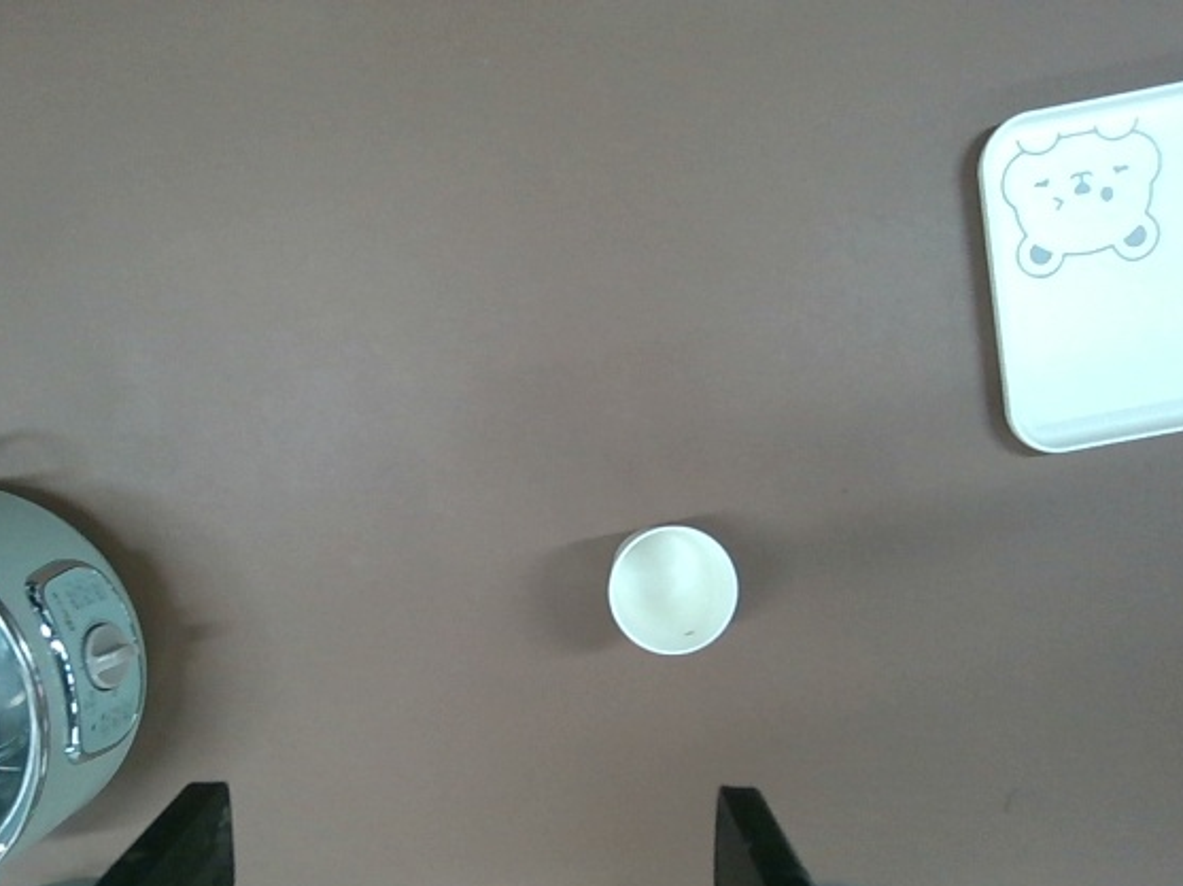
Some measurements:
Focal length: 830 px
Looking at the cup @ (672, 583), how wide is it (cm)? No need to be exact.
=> 8
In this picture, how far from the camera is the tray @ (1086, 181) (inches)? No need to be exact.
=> 21
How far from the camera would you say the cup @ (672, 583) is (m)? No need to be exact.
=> 0.49
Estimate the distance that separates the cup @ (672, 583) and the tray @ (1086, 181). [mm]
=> 384
